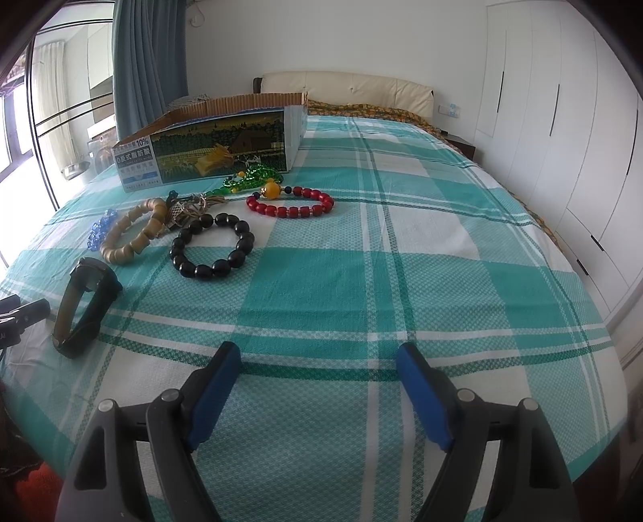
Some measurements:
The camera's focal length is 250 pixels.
Work out how far the open cardboard box near (217, 149) is from the camera's viewpoint. Measure in mm.
256
What's the 3D distance the open cardboard box near (217, 149) to point (242, 188), in mm?
76
Figure out the depth difference between the small metal charm near (183, 209) and the closer point (231, 442)
Measure in mm.
109
